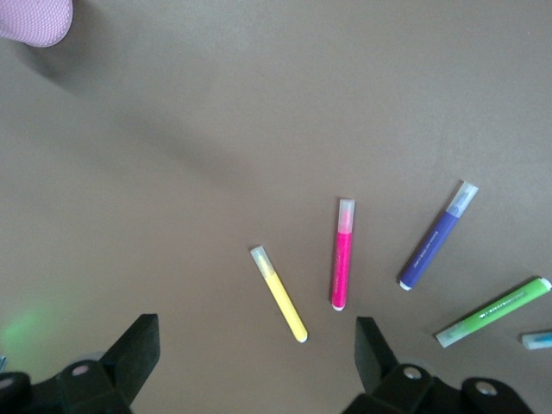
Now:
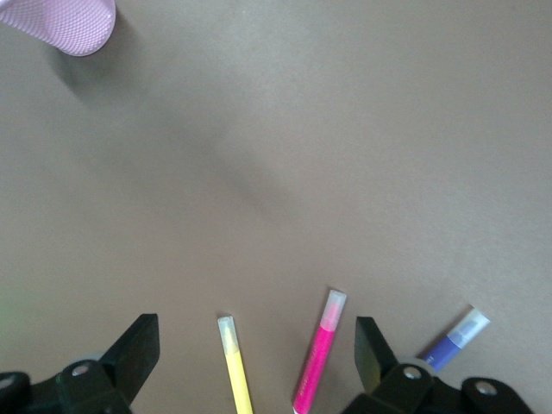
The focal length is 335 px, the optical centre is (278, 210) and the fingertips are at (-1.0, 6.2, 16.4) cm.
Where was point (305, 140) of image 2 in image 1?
[285, 71]
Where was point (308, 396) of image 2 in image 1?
[342, 291]
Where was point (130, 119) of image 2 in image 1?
[118, 95]
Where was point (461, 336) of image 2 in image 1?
[458, 208]
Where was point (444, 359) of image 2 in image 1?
[446, 231]
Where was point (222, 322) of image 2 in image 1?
[254, 252]
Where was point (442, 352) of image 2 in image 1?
[444, 225]
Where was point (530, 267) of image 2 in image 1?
[505, 134]
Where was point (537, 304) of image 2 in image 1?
[516, 163]
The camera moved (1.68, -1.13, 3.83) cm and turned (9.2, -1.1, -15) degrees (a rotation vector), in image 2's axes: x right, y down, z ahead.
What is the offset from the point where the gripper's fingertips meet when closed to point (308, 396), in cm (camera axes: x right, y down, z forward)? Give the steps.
In image 1: (342, 291)
Lens distortion: small
With the camera's turn undone = (342, 291) rotated by (-9.2, 1.1, 15) degrees = (321, 366)
Disparity in y = 366 - 396 = -30 px
Pixels from centre = 366 - 210 = 156 px
Depth = (focal length * move down - pixels from centre * move ahead) / disparity = (335 * (-1.13) - 156 * 3.83) / (-30) = (-378.55 - 597.48) / (-30) = -976.03 / (-30) = 32.5 cm
Right of the camera: about 2.9 cm
Down from the camera: about 18.2 cm
Offset = (right, down, depth) - fingertips = (2.9, 18.2, 32.5) - (-1.0, 6.2, 16.4) = (3.9, 12.0, 16.1) cm
Is that point where the fingertips would close? no
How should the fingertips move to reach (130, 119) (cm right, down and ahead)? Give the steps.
In image 1: (118, 95)
Lens distortion: small
With the camera's turn undone = (118, 95) rotated by (-9.2, 1.1, 15) degrees = (160, 119)
Disparity in x = 160 - 130 = 30 px
Pixels from centre = 160 - 278 = -118 px
Depth = (focal length * move right - pixels from centre * move ahead) / disparity = (335 * 1.68 - (-118) * 3.83) / 30 = (562.8 - (-451.94)) / 30 = 1014.74 / 30 = 33.8 cm
Right of the camera = (x - centre x) * depth / focal length = (130 - 278) * 33.8 / 335 = -14.9 cm
Down from the camera = (y - centre y) * depth / focal length = (119 - 210) * 33.8 / 335 = -9.2 cm
Offset = (right, down, depth) - fingertips = (-14.9, -9.2, 33.8) - (-1.0, 6.2, 16.4) = (-13.9, -15.4, 17.4) cm
Is that point where the fingertips would close? no
